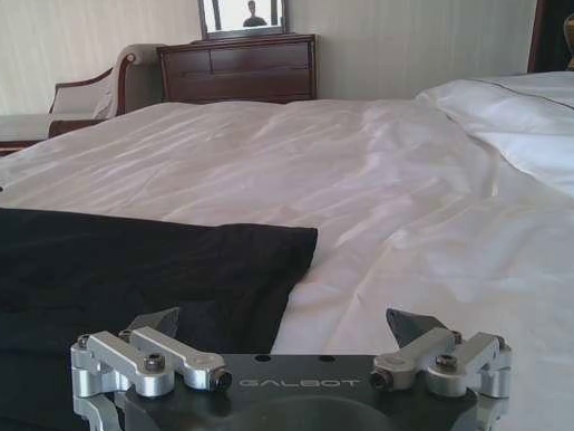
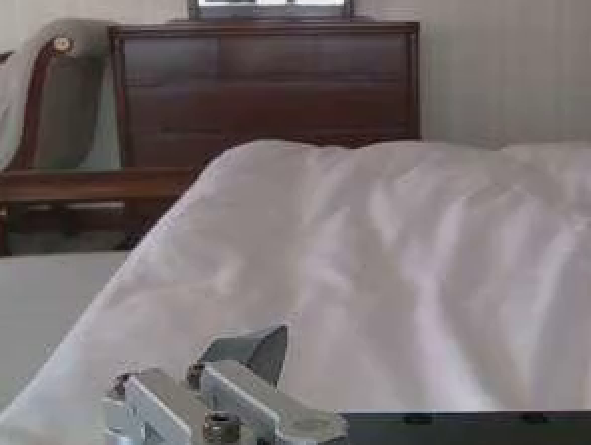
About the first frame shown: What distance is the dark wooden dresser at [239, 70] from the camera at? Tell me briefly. Its depth is about 3.15 m.
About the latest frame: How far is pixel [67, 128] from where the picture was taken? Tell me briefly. 3.11 m, roughly.
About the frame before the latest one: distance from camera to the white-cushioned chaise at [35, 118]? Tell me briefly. 3.59 m from the camera.
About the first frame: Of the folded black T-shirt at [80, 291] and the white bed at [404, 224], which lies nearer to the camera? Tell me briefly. The folded black T-shirt is nearer.
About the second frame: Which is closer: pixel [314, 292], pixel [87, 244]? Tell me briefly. Pixel [314, 292].
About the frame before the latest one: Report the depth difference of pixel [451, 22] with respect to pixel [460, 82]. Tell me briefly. My estimate is 1.91 m.
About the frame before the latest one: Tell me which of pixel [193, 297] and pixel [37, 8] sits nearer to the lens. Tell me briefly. Closer: pixel [193, 297]
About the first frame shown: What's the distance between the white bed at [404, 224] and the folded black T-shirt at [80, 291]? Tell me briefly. Just about 0.38 m.
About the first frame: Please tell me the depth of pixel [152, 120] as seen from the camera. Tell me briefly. The camera is 1.41 m from pixel [152, 120].
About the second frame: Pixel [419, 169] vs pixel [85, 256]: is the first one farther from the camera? No
